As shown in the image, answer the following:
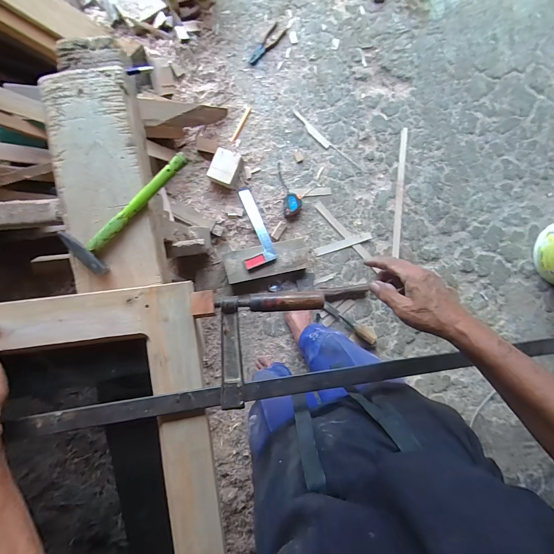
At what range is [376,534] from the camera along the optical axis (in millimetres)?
243

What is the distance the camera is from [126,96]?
0.521 m

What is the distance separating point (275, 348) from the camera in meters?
1.248

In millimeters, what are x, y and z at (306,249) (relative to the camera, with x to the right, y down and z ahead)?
(116, -107, 1216)

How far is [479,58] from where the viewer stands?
1.219 metres

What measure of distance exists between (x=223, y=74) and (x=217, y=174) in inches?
15.69

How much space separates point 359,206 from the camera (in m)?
1.239

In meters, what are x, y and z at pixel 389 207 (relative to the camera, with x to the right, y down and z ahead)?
(0.441, -0.273, 1.234)

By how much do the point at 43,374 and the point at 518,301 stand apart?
1.757 metres

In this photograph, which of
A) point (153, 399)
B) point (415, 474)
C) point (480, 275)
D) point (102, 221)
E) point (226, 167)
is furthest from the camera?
point (480, 275)

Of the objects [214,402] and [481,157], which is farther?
[481,157]

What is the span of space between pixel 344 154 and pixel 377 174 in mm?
153

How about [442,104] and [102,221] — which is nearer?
[102,221]

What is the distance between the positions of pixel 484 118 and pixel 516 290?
2.270 ft

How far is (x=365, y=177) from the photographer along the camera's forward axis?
1.240m

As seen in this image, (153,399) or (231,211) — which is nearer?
(153,399)

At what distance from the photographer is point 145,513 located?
0.494 m

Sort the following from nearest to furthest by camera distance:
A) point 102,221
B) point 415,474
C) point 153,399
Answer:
point 415,474 → point 153,399 → point 102,221

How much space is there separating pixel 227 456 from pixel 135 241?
3.120ft

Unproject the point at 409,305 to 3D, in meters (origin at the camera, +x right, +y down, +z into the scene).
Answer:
(0.172, 0.037, 0.409)

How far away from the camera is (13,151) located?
0.860m

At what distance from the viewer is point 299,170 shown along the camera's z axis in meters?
1.224

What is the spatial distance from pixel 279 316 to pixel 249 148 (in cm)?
66.1
